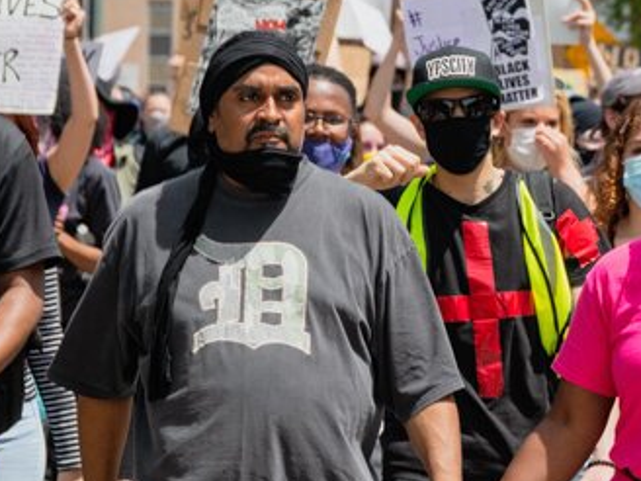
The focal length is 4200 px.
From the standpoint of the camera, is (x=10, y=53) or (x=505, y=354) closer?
(x=505, y=354)

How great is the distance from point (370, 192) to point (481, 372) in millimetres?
1547

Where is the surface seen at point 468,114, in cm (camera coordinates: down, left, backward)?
(-32, -37, -1060)

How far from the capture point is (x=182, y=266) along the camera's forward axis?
28.6 feet

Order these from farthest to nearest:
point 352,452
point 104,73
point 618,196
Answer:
1. point 104,73
2. point 618,196
3. point 352,452

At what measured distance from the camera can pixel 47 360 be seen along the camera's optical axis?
1432cm

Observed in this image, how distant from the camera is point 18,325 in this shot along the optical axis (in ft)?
32.8

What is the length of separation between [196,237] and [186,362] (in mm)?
310

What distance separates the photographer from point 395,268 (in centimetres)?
883

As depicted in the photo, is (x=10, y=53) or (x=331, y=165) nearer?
(x=331, y=165)

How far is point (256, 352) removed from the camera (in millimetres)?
8531

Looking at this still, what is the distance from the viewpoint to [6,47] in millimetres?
15131

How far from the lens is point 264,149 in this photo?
870 centimetres

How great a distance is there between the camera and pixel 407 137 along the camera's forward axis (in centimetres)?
1393

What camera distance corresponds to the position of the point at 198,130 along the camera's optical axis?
34.0 ft

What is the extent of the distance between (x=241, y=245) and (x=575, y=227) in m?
2.27

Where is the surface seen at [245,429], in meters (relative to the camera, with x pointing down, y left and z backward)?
(0.38, 0.15, -8.50)

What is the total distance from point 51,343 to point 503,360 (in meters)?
4.46

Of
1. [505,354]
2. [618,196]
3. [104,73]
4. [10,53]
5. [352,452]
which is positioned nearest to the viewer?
[352,452]

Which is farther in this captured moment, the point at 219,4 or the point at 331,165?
the point at 219,4

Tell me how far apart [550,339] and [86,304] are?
2.00 meters

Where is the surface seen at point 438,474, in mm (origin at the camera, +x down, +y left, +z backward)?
(485, -246, -8733)

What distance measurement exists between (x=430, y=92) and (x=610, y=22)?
3313 cm
